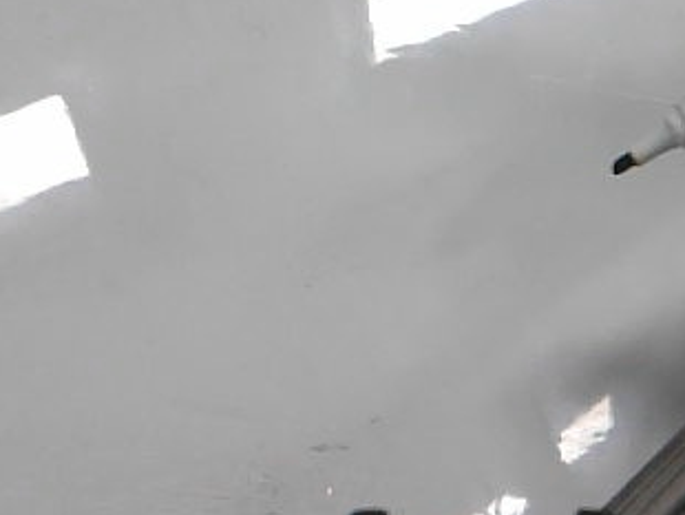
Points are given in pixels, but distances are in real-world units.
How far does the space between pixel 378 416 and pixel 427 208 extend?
8.2 centimetres

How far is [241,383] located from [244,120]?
9.1cm

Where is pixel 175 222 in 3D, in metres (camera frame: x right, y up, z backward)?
(-0.049, 0.010, -0.331)

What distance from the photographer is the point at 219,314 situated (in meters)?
0.323

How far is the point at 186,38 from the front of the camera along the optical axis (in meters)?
0.365

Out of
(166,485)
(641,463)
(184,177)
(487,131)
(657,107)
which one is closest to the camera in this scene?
(166,485)

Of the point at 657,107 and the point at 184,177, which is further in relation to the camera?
the point at 657,107

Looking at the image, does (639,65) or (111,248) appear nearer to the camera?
(111,248)

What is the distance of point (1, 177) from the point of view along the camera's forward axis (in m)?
0.314

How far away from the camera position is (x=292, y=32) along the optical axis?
1.270ft

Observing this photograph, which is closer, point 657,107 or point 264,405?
point 264,405

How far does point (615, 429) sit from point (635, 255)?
0.079 meters

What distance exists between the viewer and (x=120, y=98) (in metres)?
0.343

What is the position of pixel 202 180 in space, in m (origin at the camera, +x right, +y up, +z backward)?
(-0.042, 0.024, -0.342)

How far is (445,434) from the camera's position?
1.113ft

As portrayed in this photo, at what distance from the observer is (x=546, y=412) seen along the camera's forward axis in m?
0.362

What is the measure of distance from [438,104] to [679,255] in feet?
0.390

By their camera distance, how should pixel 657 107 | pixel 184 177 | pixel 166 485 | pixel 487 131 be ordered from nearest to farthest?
pixel 166 485 → pixel 184 177 → pixel 487 131 → pixel 657 107

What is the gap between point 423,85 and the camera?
40.5cm

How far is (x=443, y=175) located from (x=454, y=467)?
10.9cm

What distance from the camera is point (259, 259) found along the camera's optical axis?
0.338 m

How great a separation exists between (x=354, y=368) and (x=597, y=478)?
0.095 metres

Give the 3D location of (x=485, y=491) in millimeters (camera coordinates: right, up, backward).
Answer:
(44, -73, -336)
